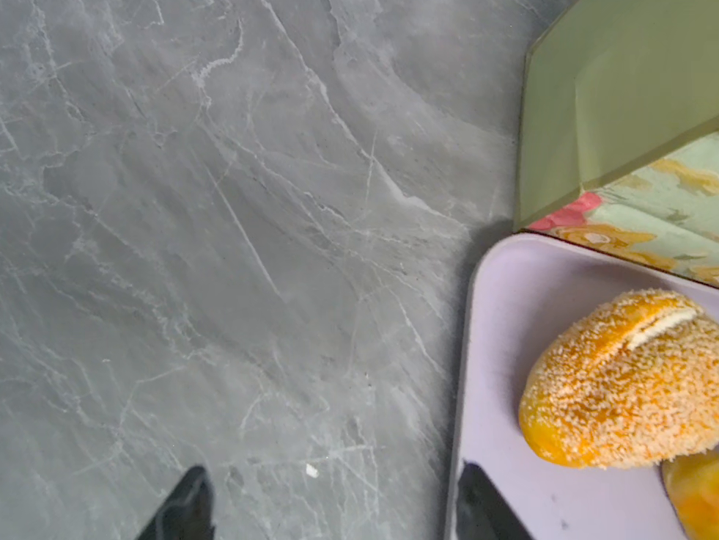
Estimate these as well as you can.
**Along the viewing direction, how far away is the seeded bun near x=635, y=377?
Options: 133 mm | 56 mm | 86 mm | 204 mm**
204 mm

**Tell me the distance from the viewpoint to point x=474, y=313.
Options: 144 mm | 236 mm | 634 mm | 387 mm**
236 mm

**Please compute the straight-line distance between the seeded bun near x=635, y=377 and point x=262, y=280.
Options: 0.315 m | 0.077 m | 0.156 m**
0.156 m

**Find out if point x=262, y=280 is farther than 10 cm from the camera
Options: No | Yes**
Yes

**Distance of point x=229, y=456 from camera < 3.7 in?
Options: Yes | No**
No

